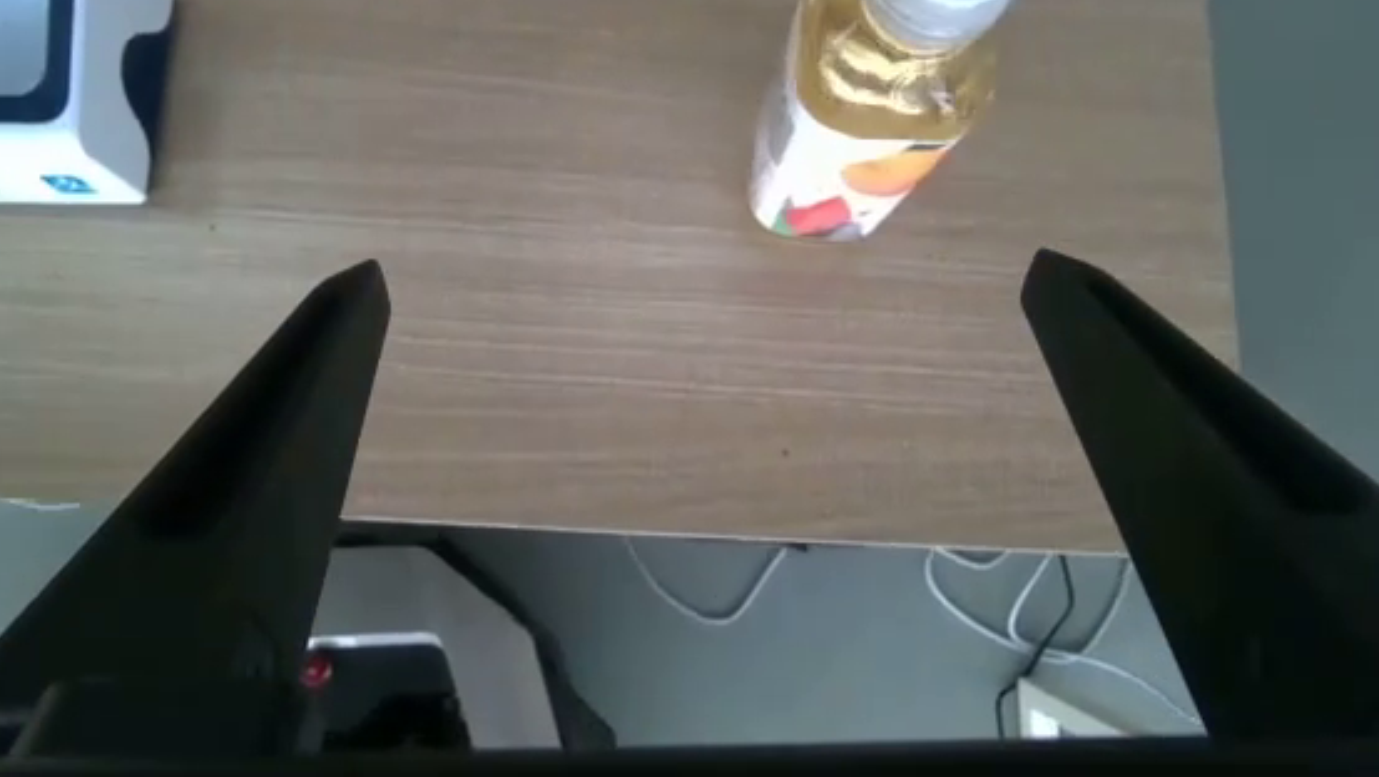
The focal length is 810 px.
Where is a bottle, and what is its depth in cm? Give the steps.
Location: (877, 100)
Opposite edges: (791, 26), (991, 95)
Span in the image = sqrt((991 - 791)**2 + (95 - 26)**2) = 212 px
Physical span ~ 6.9 cm
Distance = focal length * physical span / span in the image = 810 * 6.9 / 212 = 26.4 cm
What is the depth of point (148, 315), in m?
0.375
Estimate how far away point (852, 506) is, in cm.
36.2
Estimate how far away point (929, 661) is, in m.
1.009
